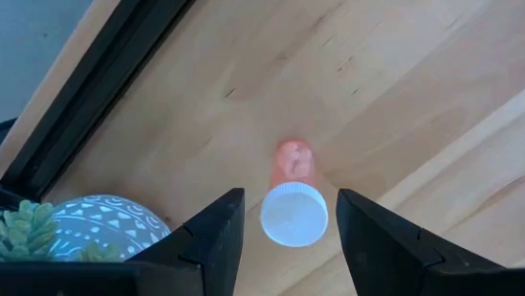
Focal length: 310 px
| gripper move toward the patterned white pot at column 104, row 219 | 9 cm to the left, 3 cm down and 4 cm forward |
